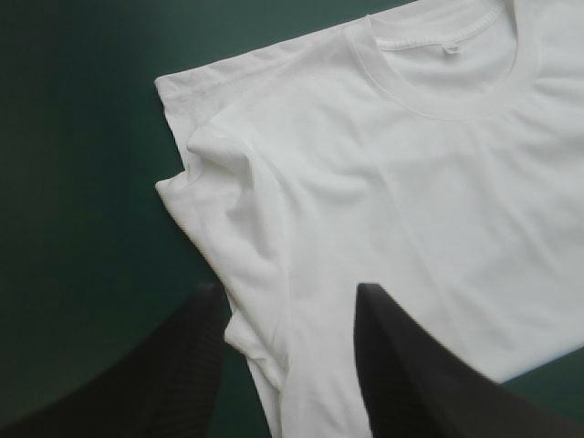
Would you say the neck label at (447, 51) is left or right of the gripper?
right
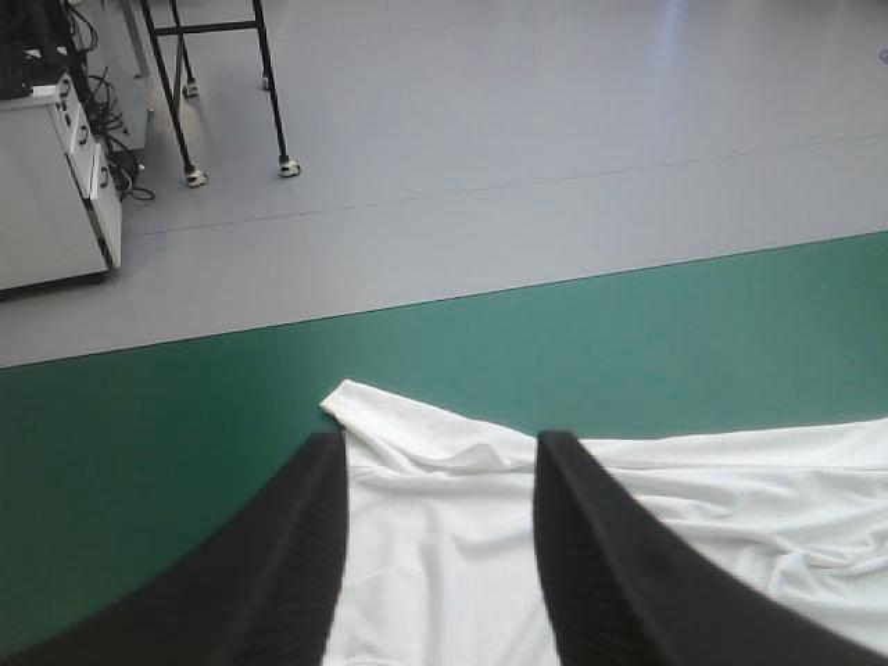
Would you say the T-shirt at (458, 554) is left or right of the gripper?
right
